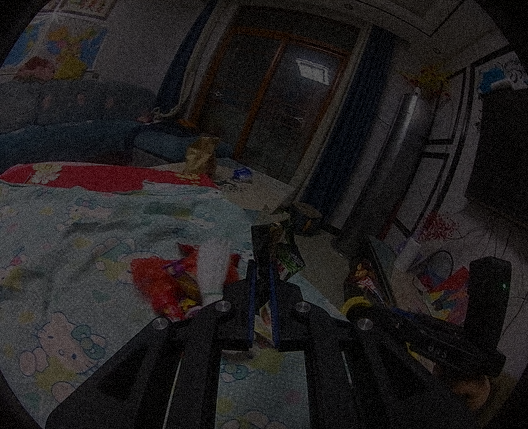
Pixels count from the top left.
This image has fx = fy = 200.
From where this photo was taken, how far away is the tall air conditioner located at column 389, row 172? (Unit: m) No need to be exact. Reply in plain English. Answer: Around 1.5 metres.
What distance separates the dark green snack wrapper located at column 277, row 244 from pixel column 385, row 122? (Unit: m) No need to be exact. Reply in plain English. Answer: Close to 2.3 metres.
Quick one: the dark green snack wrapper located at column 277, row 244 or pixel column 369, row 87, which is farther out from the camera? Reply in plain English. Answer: The farther one is pixel column 369, row 87.
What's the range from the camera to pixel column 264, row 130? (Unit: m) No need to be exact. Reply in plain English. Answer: About 2.4 metres from the camera.
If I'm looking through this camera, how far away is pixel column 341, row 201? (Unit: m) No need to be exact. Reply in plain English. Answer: 2.1 metres or so.
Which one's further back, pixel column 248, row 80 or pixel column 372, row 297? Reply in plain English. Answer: Looks like pixel column 248, row 80.
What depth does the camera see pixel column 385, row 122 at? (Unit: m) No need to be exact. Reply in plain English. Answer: I'd estimate 1.7 metres.
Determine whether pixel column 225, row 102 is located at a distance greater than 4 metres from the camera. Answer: No.
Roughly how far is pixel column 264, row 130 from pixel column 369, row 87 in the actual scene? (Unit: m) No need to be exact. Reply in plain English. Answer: The distance is about 1.4 metres.
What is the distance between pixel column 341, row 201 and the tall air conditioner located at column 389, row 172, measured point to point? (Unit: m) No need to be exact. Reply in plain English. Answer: Estimated: 0.7 metres.
